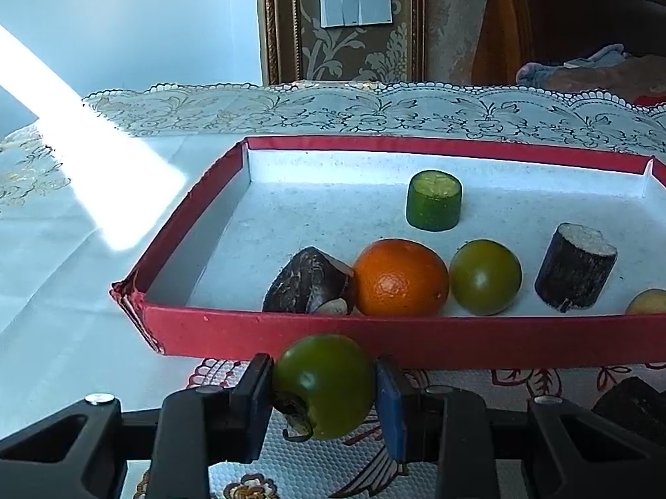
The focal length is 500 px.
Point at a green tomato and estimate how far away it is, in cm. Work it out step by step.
Location: (329, 382)
Edge pixels: (297, 341), (362, 422)
Apparent size = √((362 - 297)² + (422 - 341)²) = 104 px
Physical size ≈ 3.2 cm
Distance from the camera = focal length × physical size / apparent size = 500 × 3.2 / 104 = 15.4 cm
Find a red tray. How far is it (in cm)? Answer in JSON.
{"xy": [462, 336], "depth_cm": 17.9}
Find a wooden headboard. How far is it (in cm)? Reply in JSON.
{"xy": [575, 2], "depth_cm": 124.4}
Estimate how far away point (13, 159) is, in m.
0.446
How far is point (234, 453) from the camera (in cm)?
10.7
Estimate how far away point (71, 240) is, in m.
0.296
